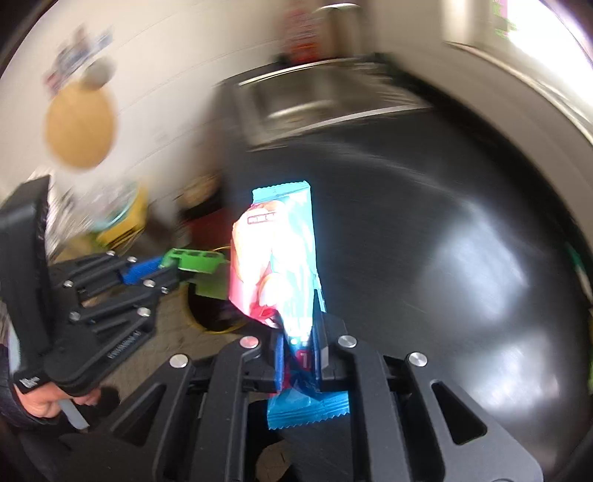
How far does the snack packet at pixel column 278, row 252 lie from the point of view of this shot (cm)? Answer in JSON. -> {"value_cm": 9.3}
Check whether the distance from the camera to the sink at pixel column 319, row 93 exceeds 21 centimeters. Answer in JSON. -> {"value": true}
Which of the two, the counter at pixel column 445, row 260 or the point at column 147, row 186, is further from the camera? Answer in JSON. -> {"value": "point at column 147, row 186"}
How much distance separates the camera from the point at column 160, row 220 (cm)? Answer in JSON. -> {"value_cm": 115.6}
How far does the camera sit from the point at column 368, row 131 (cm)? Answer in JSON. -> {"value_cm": 34.3}
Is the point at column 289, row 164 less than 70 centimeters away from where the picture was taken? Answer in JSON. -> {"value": true}
